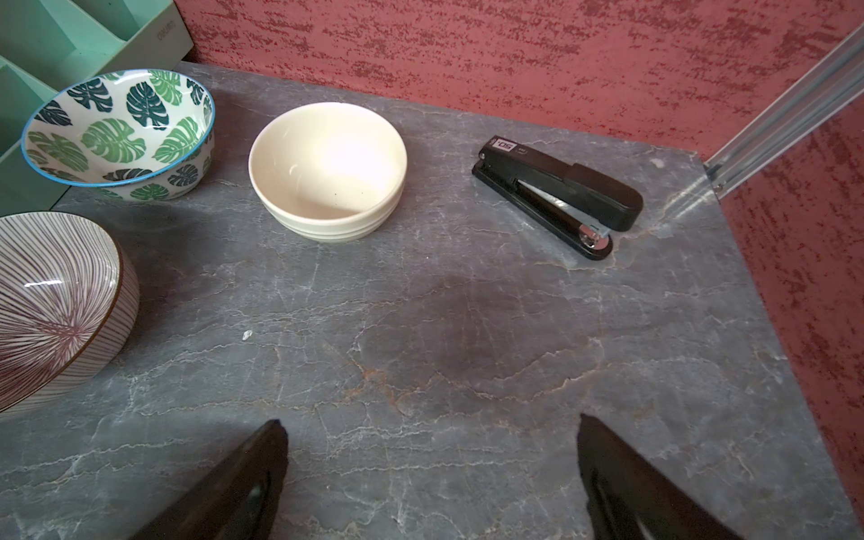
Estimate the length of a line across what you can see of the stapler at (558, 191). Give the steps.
True span ≈ 14.1 cm
Edge pixels: (484, 146), (623, 231)
Span in the image = √((623 - 484)² + (231 - 146)²) = 163 px
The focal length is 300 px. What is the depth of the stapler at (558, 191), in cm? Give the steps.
Depth = focal length · true span / span in the image = 300 · 14.1 / 163 = 26.0 cm
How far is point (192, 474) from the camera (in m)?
0.18
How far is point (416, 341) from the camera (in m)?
0.23
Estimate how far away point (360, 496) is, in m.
0.19
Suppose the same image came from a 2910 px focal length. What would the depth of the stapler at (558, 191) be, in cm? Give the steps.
Depth = focal length · true span / span in the image = 2910 · 14.1 / 163 = 251.7 cm
